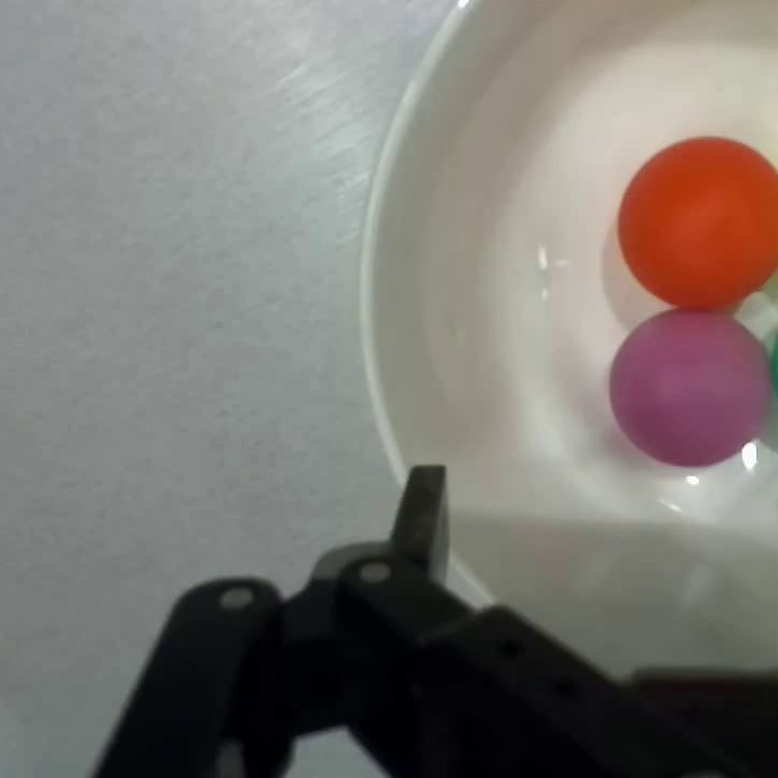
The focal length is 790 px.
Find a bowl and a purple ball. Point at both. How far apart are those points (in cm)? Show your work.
Bowl: at (501, 240), depth ~ 18.9 cm
Purple ball: at (693, 386), depth ~ 18.0 cm
Offset across the image ~ 5.6 cm
Depth offset = 18.9 - 18.0 = 0.9 cm
Distance = sqrt(offset across the image**2 + depth offset**2) = sqrt(5.6**2 + 0.9**2) = 5.7 cm
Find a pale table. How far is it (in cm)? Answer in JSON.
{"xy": [70, 348], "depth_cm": 25.6}
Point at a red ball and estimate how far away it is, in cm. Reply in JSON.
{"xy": [710, 217], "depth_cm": 17.2}
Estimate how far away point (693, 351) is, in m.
0.181
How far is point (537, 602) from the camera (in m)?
0.174
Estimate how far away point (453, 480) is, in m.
0.174
